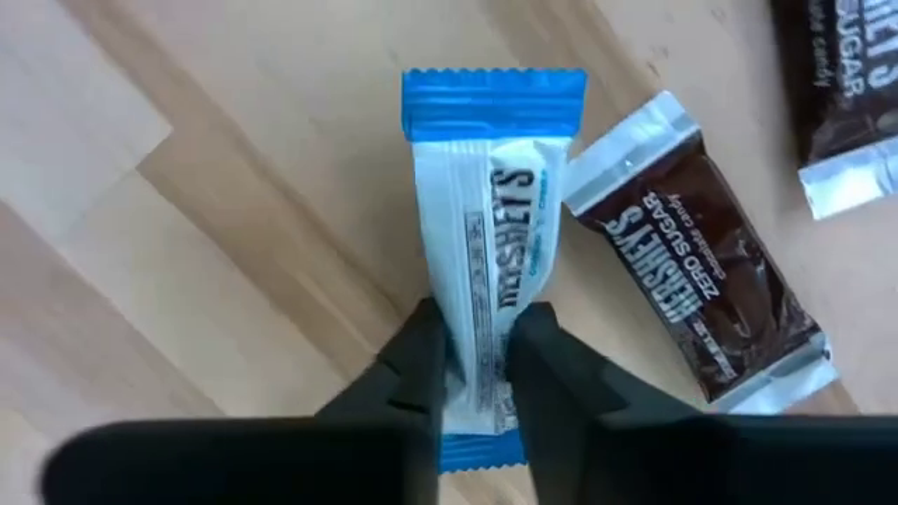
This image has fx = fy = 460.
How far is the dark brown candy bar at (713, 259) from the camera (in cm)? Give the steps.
Actual size ≈ 2.6 cm
Edge pixels: (653, 303), (753, 231)
Apparent size = √((753 - 653)² + (303 - 231)²) = 123 px
Distance = focal length × actual size / apparent size = 460 × 2.6 / 123 = 9.7 cm
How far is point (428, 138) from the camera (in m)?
0.08
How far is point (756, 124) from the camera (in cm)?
9.6
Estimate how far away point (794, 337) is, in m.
0.10
